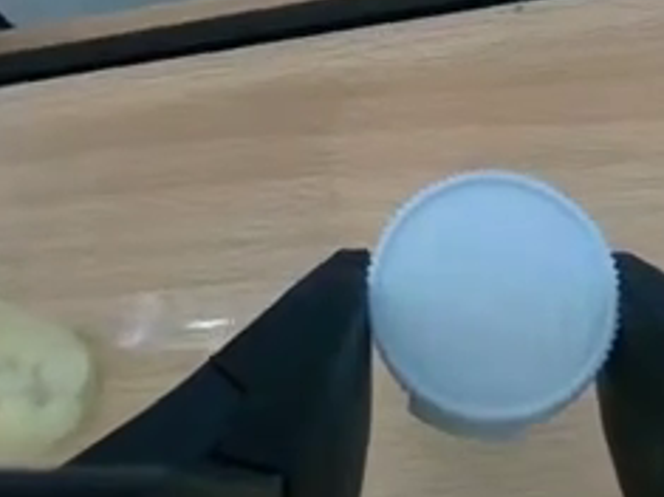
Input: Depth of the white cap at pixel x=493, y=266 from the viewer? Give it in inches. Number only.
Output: 4
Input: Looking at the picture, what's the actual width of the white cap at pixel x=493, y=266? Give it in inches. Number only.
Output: 1
